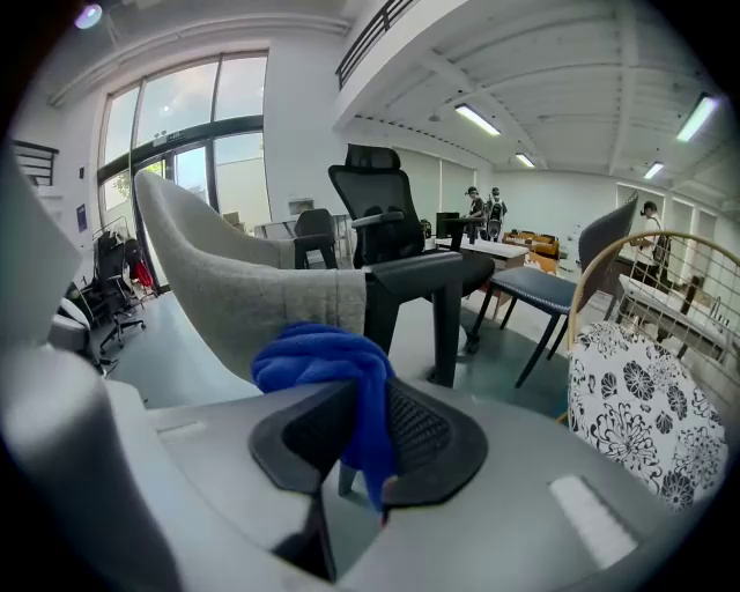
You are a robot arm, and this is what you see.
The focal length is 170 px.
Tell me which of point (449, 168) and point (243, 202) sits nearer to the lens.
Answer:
point (243, 202)
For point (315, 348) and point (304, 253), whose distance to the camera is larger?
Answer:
point (304, 253)
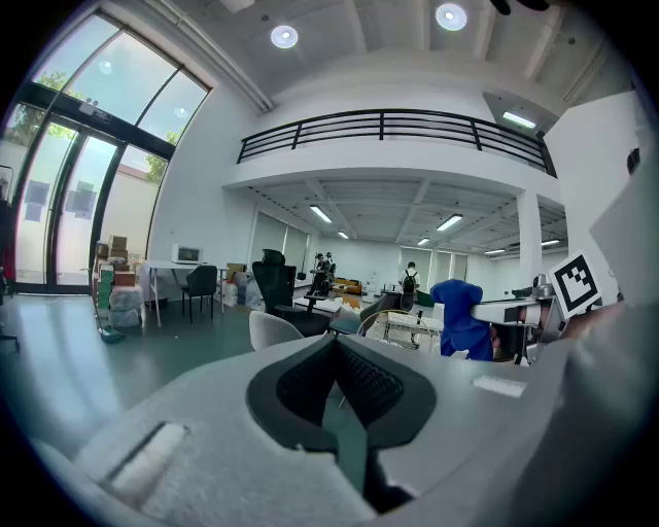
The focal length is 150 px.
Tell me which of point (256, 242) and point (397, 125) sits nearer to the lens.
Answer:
point (397, 125)
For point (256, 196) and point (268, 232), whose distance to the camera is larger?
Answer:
point (268, 232)
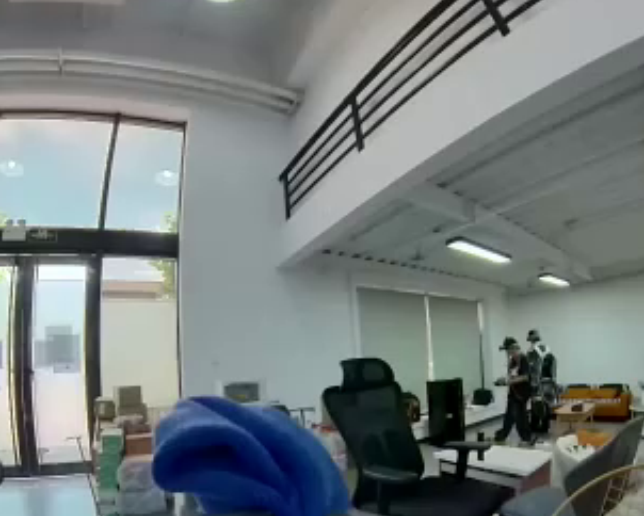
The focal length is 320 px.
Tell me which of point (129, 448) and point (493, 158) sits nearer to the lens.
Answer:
point (129, 448)
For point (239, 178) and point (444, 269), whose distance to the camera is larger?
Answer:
point (444, 269)
